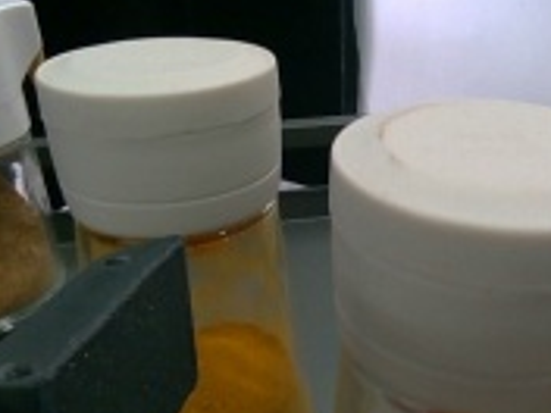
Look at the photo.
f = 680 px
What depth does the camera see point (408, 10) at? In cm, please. 200.6 cm
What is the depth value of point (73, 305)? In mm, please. 81 mm
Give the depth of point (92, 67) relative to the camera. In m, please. 0.157 m
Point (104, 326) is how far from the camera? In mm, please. 76 mm
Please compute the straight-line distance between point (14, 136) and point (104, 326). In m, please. 0.194 m
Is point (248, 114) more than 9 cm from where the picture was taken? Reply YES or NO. YES
